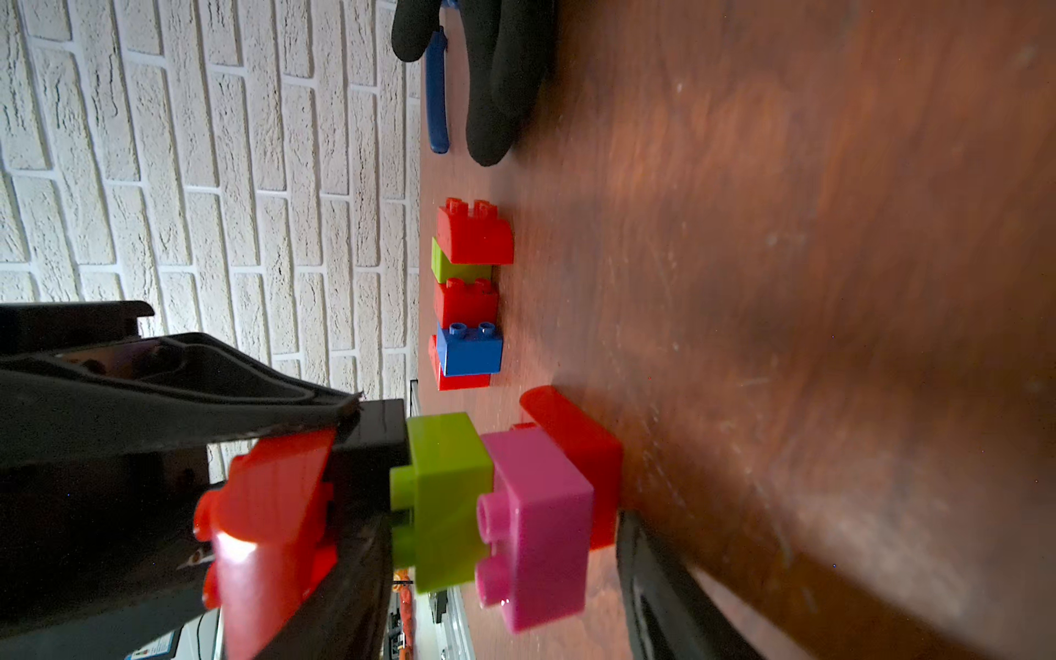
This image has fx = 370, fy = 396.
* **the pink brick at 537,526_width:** 2.5 cm.
